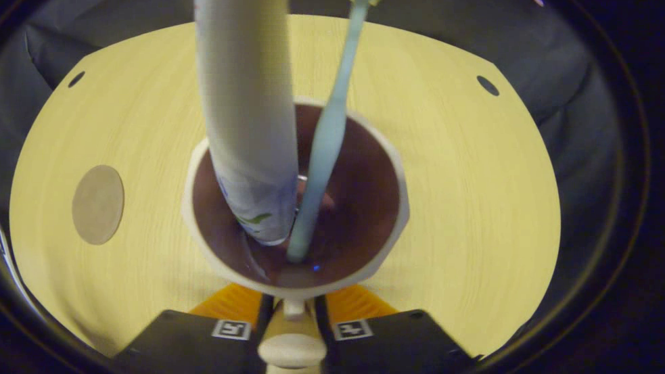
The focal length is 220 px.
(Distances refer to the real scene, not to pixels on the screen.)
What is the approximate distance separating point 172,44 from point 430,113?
368mm

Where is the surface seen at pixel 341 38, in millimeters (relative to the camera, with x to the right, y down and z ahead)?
(23, -229, 234)

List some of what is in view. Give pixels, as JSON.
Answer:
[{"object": "cream cup", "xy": [197, 233]}, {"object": "round brown coaster", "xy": [97, 204]}, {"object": "pale green toothbrush", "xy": [329, 118]}, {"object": "white toothpaste tube", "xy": [245, 91]}]

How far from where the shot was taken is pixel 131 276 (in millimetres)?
110

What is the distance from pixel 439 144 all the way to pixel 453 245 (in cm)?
11.3

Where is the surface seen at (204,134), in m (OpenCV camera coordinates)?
(-0.109, -0.050, 0.158)

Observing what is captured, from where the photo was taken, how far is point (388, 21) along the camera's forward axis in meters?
0.273

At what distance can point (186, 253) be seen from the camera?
0.131m

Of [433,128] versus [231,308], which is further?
[433,128]

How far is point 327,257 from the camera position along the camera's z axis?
0.425ft

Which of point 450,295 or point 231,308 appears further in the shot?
point 450,295

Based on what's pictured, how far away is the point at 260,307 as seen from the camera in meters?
0.087

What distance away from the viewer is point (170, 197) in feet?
0.455

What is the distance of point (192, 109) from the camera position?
16.2 centimetres

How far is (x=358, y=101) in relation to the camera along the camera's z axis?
19.8 centimetres

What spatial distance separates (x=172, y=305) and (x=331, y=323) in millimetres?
139

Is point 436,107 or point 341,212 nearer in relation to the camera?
point 341,212

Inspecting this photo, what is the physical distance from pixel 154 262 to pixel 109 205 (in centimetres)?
7.9
